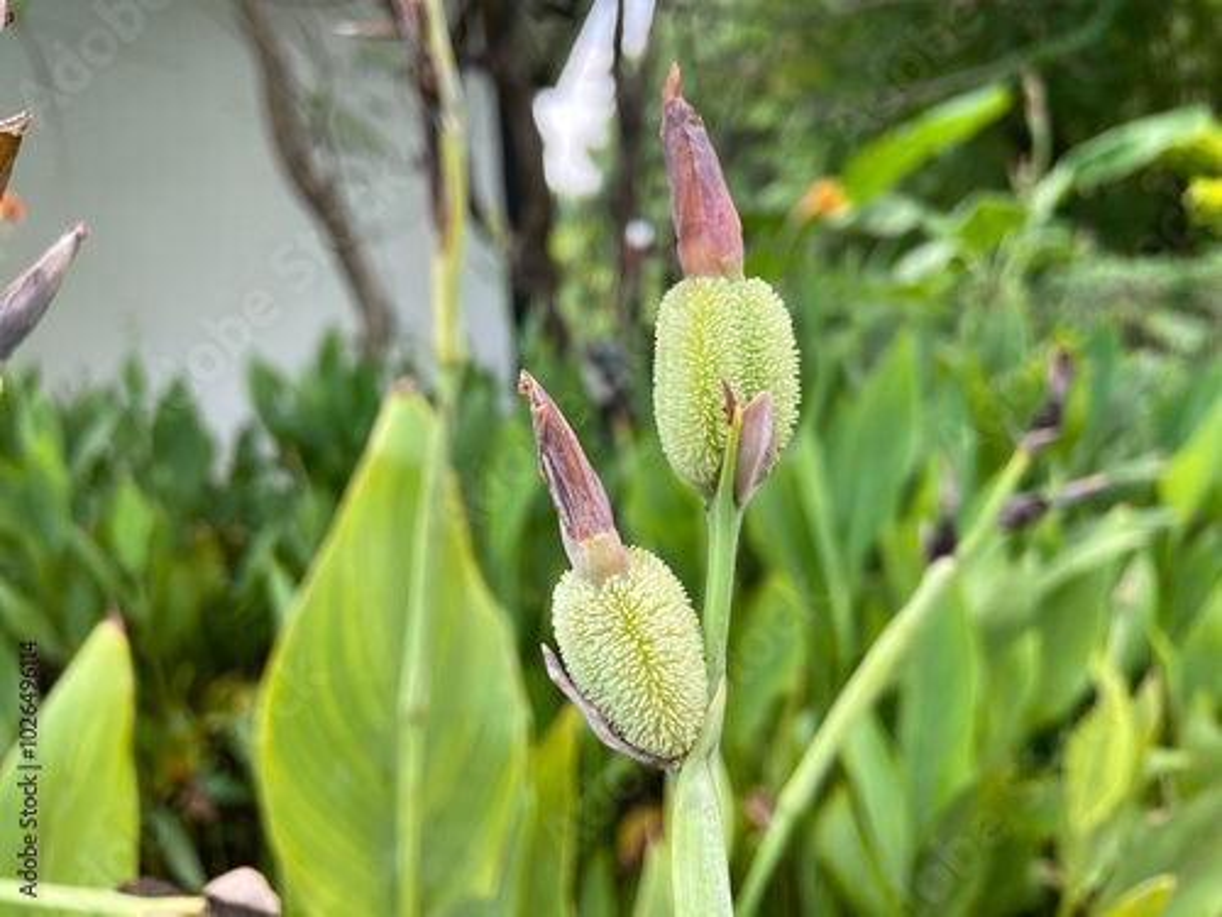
the brown dried bract at (697,191) longest dimension - 2.9 cm
the green seed pod at (714,360) - width - 2.1 cm
distance camera to the green seed pod at (714,360) - 27.6 cm
the brown dried bract at (697,191) distance to camera - 26.4 cm
